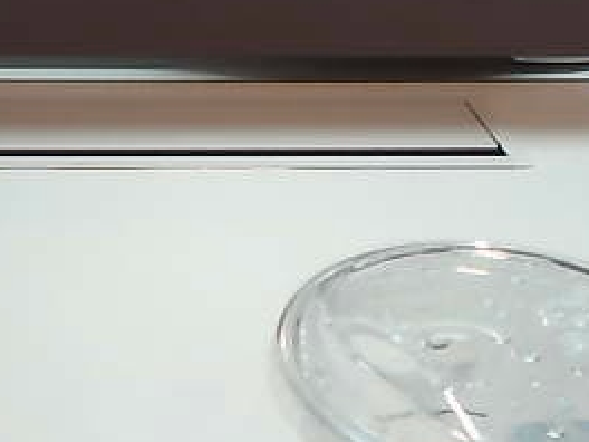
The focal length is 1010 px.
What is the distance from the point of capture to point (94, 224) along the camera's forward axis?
1.744ft

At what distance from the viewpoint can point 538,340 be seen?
0.21m

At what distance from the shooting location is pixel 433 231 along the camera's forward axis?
21.58 inches

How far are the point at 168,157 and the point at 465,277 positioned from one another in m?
0.41

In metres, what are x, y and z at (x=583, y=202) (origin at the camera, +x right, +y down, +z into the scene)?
(0.162, -0.011, 0.590)

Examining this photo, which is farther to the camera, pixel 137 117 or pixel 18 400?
pixel 137 117

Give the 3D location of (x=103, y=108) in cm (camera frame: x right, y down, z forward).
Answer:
(-13.1, -7.7, 68.6)

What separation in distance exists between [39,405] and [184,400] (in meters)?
0.06

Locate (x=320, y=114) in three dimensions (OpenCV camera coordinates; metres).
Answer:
(0.017, -0.073, 0.696)

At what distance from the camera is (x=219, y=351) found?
43.3 cm

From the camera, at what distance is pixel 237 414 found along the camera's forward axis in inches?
15.64

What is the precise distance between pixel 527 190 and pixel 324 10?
0.21 meters

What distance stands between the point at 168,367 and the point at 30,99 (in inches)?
13.21

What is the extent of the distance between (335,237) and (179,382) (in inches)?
5.97

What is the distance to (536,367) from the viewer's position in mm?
205

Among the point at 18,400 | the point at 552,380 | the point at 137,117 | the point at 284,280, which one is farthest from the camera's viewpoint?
the point at 137,117

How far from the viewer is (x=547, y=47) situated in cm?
75.0

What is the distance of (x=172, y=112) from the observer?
2.242ft

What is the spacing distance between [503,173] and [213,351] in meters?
0.26

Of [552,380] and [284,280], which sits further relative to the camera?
[284,280]

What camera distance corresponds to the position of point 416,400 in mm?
194

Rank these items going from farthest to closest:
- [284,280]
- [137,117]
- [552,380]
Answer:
[137,117] → [284,280] → [552,380]
